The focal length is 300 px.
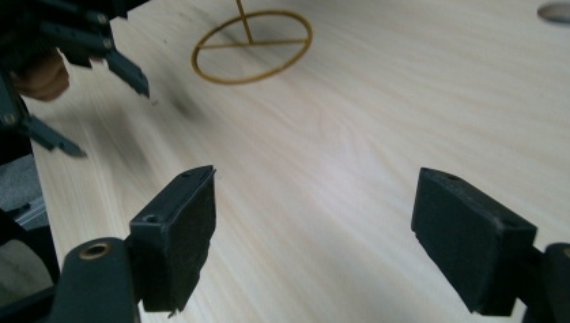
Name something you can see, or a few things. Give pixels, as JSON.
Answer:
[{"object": "yellow ring", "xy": [252, 45]}]

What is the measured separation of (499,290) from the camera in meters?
0.067

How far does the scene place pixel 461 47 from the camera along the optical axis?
30.0 centimetres

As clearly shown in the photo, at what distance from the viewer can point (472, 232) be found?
0.072 metres

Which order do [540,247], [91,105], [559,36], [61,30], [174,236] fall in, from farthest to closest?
1. [91,105]
2. [559,36]
3. [61,30]
4. [540,247]
5. [174,236]

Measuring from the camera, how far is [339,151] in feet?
0.820

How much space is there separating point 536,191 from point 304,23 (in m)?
0.313

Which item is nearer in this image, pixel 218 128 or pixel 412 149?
pixel 412 149

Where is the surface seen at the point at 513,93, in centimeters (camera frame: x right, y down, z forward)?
(19.6, -5.9, 25.2)

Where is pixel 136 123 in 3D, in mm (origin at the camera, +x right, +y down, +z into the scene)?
(-167, -43, 332)

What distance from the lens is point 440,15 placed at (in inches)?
13.43

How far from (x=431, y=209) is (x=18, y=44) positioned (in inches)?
11.78

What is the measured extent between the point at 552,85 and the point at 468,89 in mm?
64

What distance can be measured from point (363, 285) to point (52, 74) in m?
0.312

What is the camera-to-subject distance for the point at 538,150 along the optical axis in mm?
216

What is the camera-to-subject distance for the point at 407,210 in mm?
208

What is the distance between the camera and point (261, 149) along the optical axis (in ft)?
0.886

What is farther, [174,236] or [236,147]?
[236,147]
